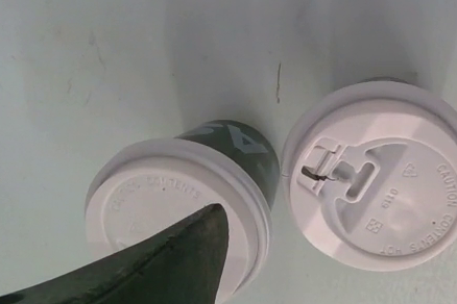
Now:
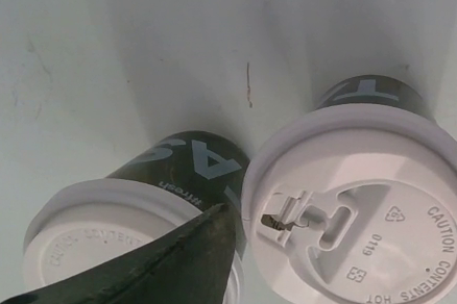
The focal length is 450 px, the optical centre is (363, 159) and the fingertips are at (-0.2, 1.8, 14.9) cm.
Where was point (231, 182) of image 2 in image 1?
[261, 159]
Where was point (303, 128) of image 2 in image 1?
[338, 97]
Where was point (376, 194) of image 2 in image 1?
[395, 153]
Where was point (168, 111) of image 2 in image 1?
[205, 102]
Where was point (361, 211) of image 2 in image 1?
[383, 167]
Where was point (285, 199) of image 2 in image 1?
[322, 152]
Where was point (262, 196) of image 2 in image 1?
[303, 150]
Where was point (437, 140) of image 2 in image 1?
[447, 112]
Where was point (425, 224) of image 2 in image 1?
[434, 180]
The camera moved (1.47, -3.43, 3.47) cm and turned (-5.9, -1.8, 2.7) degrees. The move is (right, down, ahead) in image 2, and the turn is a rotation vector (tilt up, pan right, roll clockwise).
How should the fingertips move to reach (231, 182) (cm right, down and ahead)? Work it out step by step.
Same point in image 1: (261, 159)
Lens distortion: small
Without the rotation = (261, 159) rotated by (5.9, 1.8, -2.7) degrees = (274, 117)
Disparity in y = 117 − 182 = -65 px
Pixels from centre = 117 − 159 = -42 px
Depth = (focal length × move down − pixels from centre × move ahead) ÷ disparity = (450 × (-3.43) − (-42) × 3.47) ÷ (-65) = (-1543.5 − (-145.74)) ÷ (-65) = -1397.76 ÷ (-65) = 21.5 cm
Right of the camera = (x − centre x) × depth ÷ focal length = (231 − 363) × 21.5 ÷ 450 = -6.3 cm
Down from the camera = (y − centre y) × depth ÷ focal length = (182 − 159) × 21.5 ÷ 450 = 1.1 cm
Offset = (right, down, depth) − fingertips = (-6.3, 1.1, 21.5) − (-0.2, 1.8, 14.9) = (-6.1, -0.7, 6.6) cm
Between the fingers? no
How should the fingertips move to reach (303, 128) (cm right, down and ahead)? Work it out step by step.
Same point in image 1: (338, 97)
Lens distortion: small
Without the rotation = (338, 97) rotated by (5.9, 1.8, -2.7) degrees = (348, 50)
Disparity in y = 50 − 128 = -78 px
Pixels from centre = 50 − 159 = -109 px
Depth = (focal length × move down − pixels from centre × move ahead) ÷ disparity = (450 × (-3.43) − (-109) × 3.47) ÷ (-78) = (-1543.5 − (-378.23)) ÷ (-78) = -1165.27 ÷ (-78) = 14.9 cm
Right of the camera = (x − centre x) × depth ÷ focal length = (303 − 363) × 14.9 ÷ 450 = -2.0 cm
Down from the camera = (y − centre y) × depth ÷ focal length = (128 − 159) × 14.9 ÷ 450 = -1.0 cm
Offset = (right, down, depth) − fingertips = (-2.0, -1.0, 14.9) − (-0.2, 1.8, 14.9) = (-1.8, -2.8, 0.0) cm
Between the fingers? no
